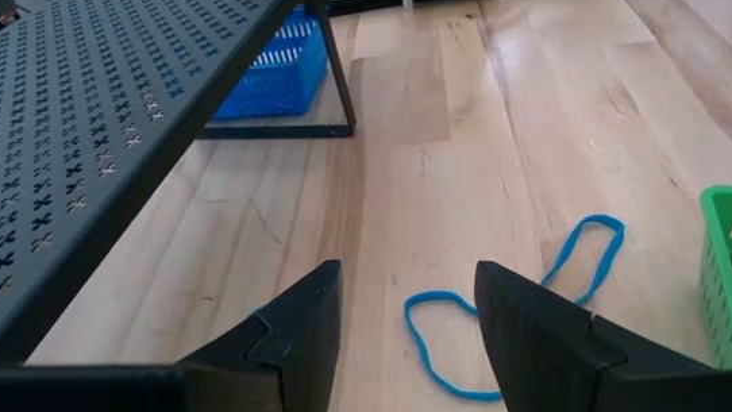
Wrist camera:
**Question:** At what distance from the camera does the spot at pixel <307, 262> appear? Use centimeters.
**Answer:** 28.5

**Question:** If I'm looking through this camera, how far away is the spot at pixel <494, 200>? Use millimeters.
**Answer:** 287

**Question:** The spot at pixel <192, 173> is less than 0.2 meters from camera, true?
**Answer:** No

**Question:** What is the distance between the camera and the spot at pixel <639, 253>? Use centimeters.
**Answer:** 23.8

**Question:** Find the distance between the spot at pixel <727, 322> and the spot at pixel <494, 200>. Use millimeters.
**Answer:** 142

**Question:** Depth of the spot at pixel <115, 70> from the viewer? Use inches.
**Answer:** 8.5

